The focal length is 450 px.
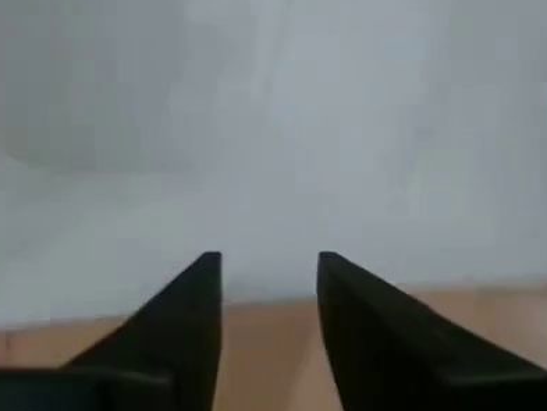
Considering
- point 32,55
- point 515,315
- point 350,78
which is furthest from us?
point 515,315

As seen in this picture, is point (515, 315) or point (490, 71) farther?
point (515, 315)

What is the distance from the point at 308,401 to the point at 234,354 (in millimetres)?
57

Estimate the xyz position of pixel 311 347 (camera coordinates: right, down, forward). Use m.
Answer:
(0.018, 0.071, 0.231)

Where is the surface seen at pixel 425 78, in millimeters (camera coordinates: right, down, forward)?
(62, -53, 194)

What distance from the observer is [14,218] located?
0.527 feet

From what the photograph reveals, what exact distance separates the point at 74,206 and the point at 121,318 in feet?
0.180

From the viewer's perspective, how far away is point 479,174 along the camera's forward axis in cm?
22.2

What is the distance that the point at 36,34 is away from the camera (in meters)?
0.142

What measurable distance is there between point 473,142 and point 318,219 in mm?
80

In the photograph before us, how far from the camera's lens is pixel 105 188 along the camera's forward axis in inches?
6.61

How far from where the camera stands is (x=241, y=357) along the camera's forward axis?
0.219 metres

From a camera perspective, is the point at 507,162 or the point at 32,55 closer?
the point at 32,55

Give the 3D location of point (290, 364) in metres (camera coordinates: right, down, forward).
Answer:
(0.008, 0.080, 0.231)

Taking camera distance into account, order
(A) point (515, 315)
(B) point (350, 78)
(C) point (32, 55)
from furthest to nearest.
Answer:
1. (A) point (515, 315)
2. (B) point (350, 78)
3. (C) point (32, 55)

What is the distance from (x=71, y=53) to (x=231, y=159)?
0.070 metres

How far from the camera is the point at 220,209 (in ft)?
0.612

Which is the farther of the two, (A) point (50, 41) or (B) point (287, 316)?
(B) point (287, 316)

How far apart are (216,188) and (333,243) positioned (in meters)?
0.062

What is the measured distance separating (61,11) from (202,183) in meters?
0.078

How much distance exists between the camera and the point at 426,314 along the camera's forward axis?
0.248ft

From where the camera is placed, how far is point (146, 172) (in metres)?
0.171

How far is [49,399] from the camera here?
0.034 metres
